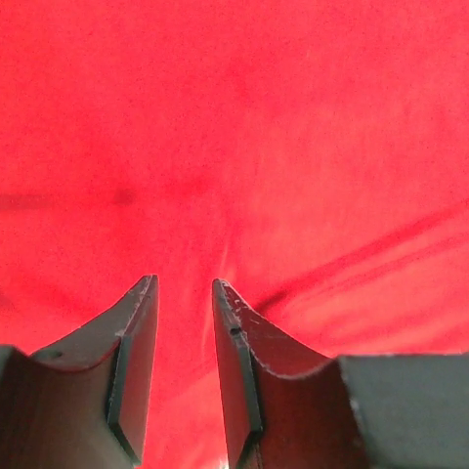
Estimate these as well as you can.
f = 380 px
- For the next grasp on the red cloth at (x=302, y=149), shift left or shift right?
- Relative to the gripper, the red cloth at (x=302, y=149) is on the right.
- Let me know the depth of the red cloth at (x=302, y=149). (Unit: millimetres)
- Looking through the camera, the red cloth at (x=302, y=149) is about 248 mm away.
